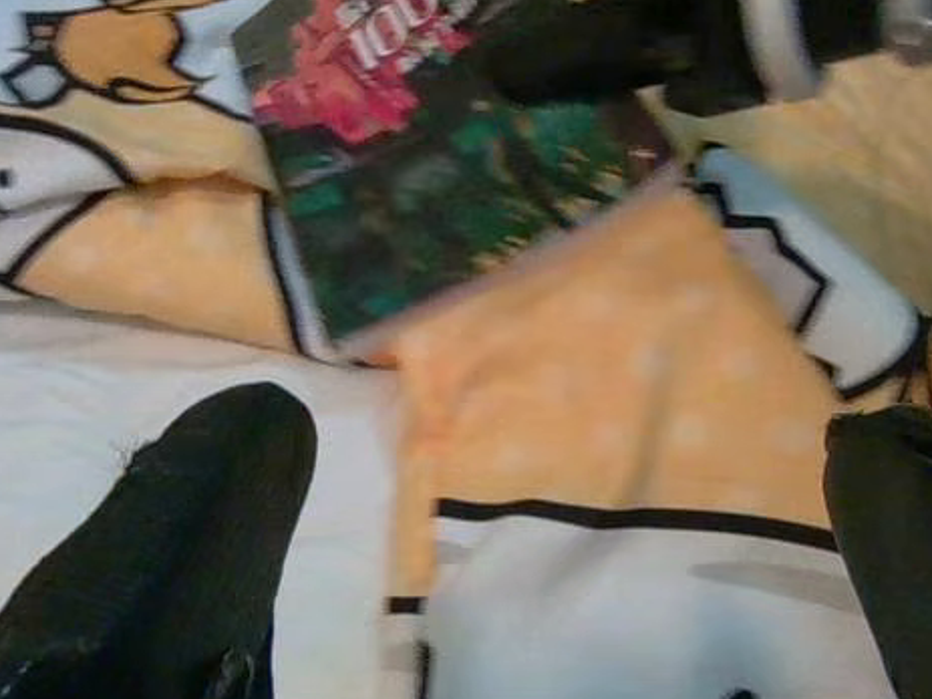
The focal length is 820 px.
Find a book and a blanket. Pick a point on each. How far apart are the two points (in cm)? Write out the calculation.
Book: pixel (423, 184), depth: about 29.0 cm
Blanket: pixel (635, 663), depth: about 22.8 cm
Offset across the image: about 16.3 cm
Depth offset = 29.0 - 22.8 = 6.2 cm
Straight-line distance = sqrt(offset across the image^2 + depth offset^2) = sqrt(16.3^2 + 6.2^2) = 17.4 cm
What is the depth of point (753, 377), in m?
0.257
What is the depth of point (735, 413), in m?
0.253
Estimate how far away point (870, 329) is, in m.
0.295
